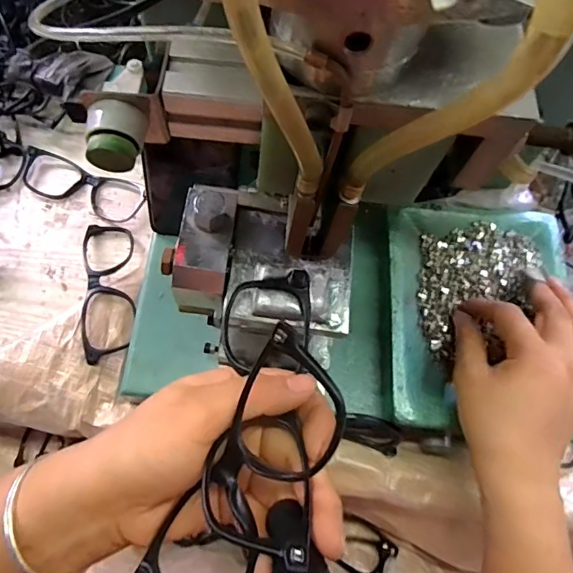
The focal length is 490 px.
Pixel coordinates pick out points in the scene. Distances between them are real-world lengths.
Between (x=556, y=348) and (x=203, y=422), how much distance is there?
0.864 feet

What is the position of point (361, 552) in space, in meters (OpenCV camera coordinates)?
(0.075, 0.271, 0.545)

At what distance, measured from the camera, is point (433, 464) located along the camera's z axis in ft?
1.45

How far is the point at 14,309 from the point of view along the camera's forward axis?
0.47 m

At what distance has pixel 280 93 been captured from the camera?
142mm

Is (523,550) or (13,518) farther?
(523,550)

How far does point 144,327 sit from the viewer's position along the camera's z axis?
0.43m

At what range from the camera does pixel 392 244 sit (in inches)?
17.47

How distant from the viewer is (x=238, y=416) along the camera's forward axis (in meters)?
0.23

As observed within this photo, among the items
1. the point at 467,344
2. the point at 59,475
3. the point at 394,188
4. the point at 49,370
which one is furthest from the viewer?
the point at 49,370

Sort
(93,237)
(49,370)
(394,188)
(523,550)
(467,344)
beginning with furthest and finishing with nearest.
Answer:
(93,237), (49,370), (467,344), (523,550), (394,188)

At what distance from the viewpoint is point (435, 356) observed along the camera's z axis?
1.380 ft

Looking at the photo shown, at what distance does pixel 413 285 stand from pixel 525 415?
0.13 metres

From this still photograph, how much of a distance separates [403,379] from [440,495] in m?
0.12

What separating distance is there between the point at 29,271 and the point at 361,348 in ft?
1.10

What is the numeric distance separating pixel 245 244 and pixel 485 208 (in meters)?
0.27

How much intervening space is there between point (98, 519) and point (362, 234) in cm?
33.5

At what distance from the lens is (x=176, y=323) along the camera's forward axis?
0.42 m

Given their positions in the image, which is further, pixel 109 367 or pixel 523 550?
pixel 109 367

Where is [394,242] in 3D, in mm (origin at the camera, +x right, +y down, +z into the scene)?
(96, -40, 445)

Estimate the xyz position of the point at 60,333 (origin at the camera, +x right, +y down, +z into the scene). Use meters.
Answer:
(-0.206, 0.042, 0.439)

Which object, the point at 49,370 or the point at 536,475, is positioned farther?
the point at 49,370

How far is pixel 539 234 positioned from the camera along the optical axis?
466 millimetres
